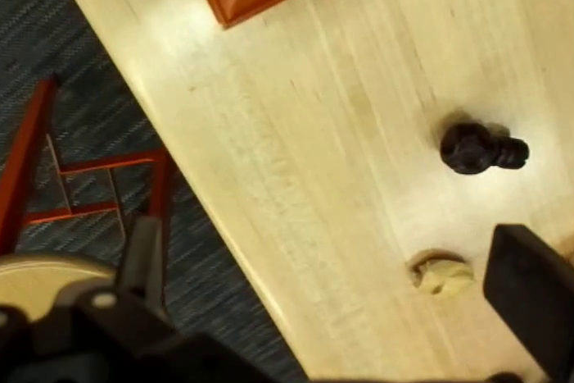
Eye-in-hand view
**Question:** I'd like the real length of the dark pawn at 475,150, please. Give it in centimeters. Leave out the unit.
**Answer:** 4

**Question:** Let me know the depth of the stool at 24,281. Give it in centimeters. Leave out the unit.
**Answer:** 73

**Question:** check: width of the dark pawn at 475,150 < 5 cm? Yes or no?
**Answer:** yes

